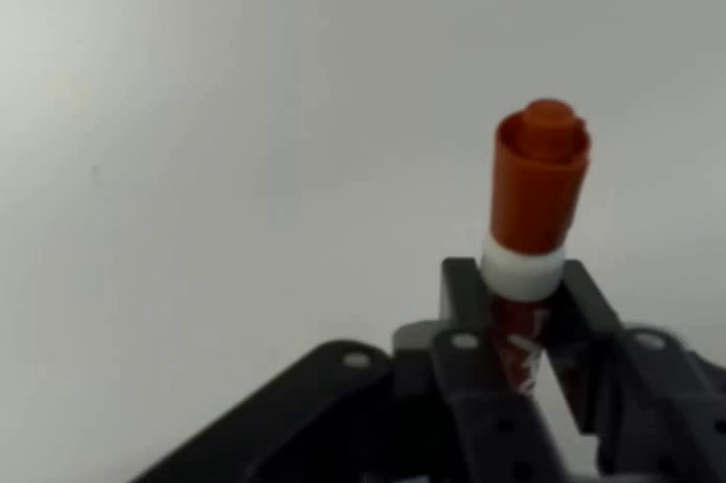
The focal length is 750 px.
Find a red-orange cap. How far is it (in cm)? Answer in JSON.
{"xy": [543, 142], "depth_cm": 13.6}
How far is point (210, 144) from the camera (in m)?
0.299
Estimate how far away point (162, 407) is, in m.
0.297
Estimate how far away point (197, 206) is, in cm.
29.8
